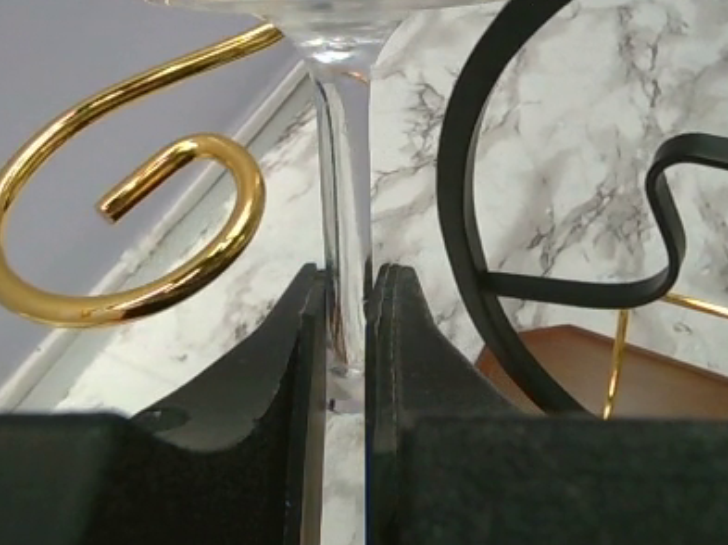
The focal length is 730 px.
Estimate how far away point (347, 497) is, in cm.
33.3
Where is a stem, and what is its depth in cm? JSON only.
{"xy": [341, 82], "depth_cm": 11.8}
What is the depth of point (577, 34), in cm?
56.0
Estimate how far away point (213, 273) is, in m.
0.11
